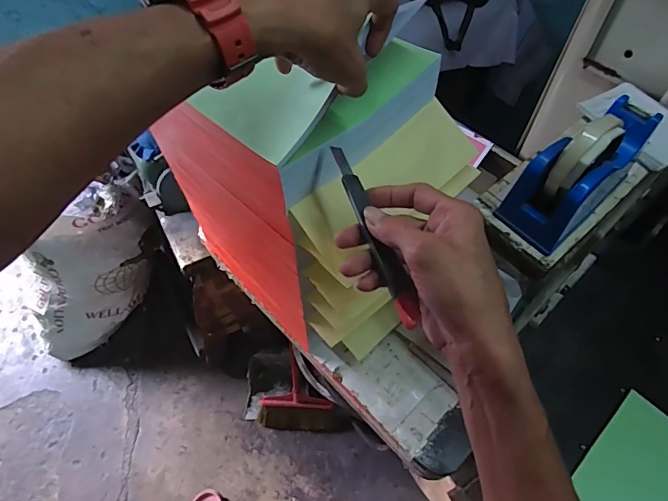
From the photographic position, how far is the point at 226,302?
126.2 centimetres

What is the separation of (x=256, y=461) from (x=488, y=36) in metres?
1.388

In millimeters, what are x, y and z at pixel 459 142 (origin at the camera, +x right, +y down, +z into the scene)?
(134, -114, 457)

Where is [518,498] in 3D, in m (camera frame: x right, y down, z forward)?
(0.123, 0.165, 0.279)

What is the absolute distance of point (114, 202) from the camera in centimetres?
124.7

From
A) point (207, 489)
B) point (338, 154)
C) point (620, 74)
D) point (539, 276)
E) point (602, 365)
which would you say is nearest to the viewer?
point (338, 154)

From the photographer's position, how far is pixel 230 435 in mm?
1461

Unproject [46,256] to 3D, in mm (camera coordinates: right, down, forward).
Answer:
(-815, 19, 1279)

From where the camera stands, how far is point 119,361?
5.471 ft

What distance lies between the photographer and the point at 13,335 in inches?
67.31

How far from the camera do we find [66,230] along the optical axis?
1.191 m

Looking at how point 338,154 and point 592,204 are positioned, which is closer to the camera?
point 338,154

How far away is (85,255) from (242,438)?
0.756m

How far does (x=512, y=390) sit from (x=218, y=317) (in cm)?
111.5

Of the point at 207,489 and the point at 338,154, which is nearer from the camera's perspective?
the point at 338,154

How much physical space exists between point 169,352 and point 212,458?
0.445m

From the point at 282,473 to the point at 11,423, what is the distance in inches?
38.18

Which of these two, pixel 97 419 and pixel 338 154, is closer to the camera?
pixel 338 154

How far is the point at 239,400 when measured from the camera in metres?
1.521

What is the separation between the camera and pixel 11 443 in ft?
4.925

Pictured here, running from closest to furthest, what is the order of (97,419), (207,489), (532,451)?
1. (532,451)
2. (207,489)
3. (97,419)

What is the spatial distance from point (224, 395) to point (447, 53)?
1.282 metres

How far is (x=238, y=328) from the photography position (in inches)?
55.39
